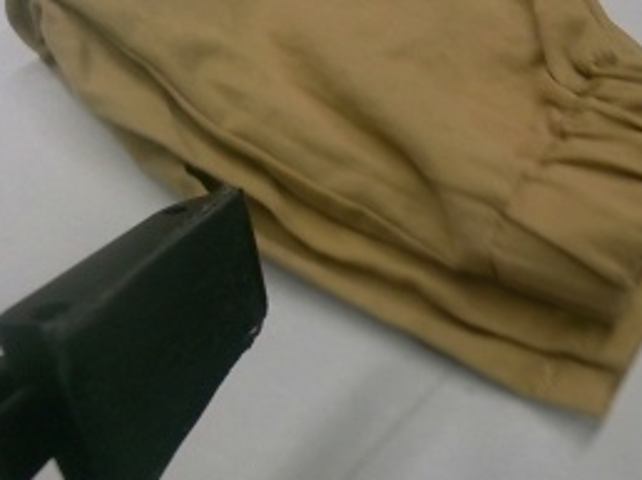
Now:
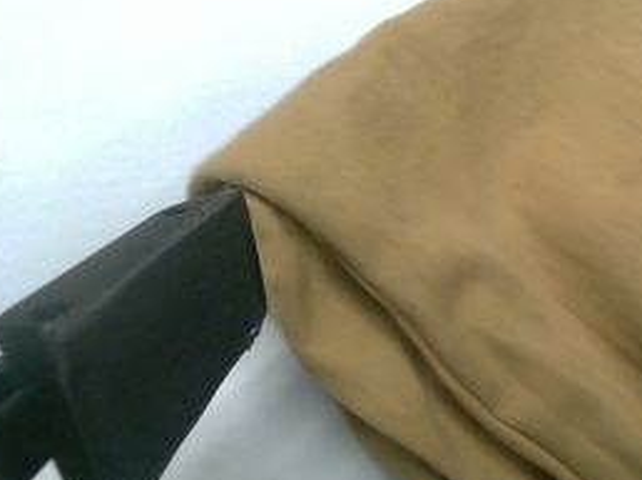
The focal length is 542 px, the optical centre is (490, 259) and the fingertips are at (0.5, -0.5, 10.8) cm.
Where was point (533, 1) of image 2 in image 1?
out of view
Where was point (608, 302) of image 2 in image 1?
[312, 69]
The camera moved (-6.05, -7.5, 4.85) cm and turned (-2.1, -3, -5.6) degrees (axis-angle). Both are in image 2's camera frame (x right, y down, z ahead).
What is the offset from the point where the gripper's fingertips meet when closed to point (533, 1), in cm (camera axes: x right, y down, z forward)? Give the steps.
Same point in image 1: out of view, so can't triangulate
Depth ≈ 16.1 cm
Right of the camera = (x - centre x) * depth / focal length = (533 - 490) * 16.1 / 542 = 1.3 cm
Down from the camera = (y - centre y) * depth / focal length = (1 - 259) * 16.1 / 542 = -7.7 cm
From the fingertips = (right, down, depth) - fingertips = (1.3, -7.7, 16.1) - (0.5, -0.5, 10.8) = (0.8, -7.2, 5.3) cm
If I closed now, would that point be between the fingertips? no
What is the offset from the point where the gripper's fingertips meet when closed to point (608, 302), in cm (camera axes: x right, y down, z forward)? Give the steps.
Same point in image 1: (312, 69)
Lens distortion: small
Corrected for the turn = (312, 69) rotated by (2.1, 3, 5.6) degrees = (361, 34)
Disparity in y = 34 - 302 = -268 px
Pixels from centre = 34 - 259 = -225 px
Depth = (focal length * move down - pixels from centre * move ahead) / disparity = (542 * (-7.5) - (-225) * 4.85) / (-268) = (-4065 - (-1091.25)) / (-268) = -2973.75 / (-268) = 11.1 cm
Right of the camera = (x - centre x) * depth / focal length = (608 - 490) * 11.1 / 542 = 2.4 cm
Down from the camera = (y - centre y) * depth / focal length = (302 - 259) * 11.1 / 542 = 0.9 cm
From the fingertips = (right, down, depth) - fingertips = (2.4, 0.9, 11.1) - (0.5, -0.5, 10.8) = (1.9, 1.4, 0.3) cm
If I closed now, would that point be between the fingertips? maybe
